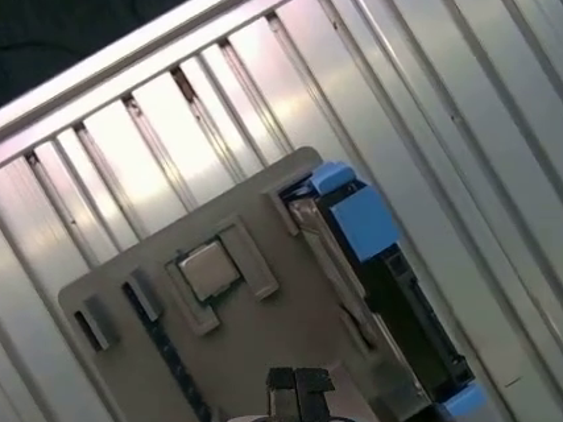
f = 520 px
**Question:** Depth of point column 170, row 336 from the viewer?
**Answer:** Estimated at 361 mm.

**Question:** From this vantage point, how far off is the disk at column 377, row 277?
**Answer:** Close to 222 mm.

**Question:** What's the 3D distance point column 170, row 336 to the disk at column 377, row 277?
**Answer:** My estimate is 190 mm.

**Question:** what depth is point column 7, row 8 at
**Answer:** It's roughly 1162 mm from the lens.

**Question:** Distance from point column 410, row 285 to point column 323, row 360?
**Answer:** Best guess: 164 mm.

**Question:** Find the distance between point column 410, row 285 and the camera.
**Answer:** The camera is 224 mm from point column 410, row 285.

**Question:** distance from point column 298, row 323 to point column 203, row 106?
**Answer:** approx 168 mm

